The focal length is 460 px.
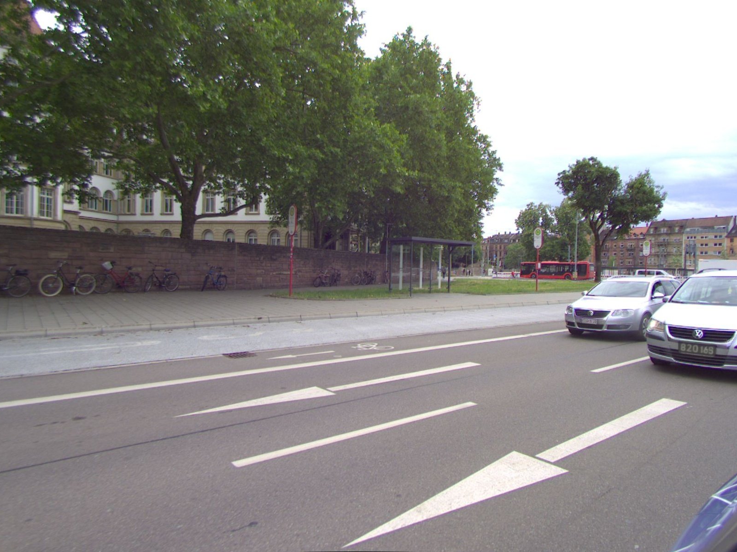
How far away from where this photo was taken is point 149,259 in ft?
59.9

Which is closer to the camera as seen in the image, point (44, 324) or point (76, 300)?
point (44, 324)

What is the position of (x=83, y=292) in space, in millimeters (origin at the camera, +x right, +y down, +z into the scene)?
(-10226, 582, 16178)

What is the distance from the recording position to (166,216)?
182 ft

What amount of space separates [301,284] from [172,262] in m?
8.63

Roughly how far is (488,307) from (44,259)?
52.6 feet

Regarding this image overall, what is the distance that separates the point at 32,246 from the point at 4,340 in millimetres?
7656

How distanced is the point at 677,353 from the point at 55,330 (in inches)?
451

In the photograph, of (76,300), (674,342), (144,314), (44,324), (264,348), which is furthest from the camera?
(76,300)

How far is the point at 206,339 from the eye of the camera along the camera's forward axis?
9.67 m

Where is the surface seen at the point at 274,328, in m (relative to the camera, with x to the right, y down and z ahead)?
(-2.34, 1.26, 11.35)

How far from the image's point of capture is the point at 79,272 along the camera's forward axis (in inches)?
634

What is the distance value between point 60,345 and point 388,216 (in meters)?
33.1

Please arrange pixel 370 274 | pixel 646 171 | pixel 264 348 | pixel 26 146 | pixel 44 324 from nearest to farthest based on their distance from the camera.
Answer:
pixel 264 348, pixel 44 324, pixel 26 146, pixel 370 274, pixel 646 171

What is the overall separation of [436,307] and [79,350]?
37.0 ft

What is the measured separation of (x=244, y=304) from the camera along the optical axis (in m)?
14.9

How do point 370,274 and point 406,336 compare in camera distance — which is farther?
point 370,274

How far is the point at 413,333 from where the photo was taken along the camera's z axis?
11483 millimetres

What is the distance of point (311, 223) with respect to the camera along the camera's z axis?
36.7m

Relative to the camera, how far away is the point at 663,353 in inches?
289

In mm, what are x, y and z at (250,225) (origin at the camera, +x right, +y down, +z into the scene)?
(-13651, -5646, 52504)

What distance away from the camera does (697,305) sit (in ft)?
23.9

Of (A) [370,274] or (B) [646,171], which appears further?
(B) [646,171]
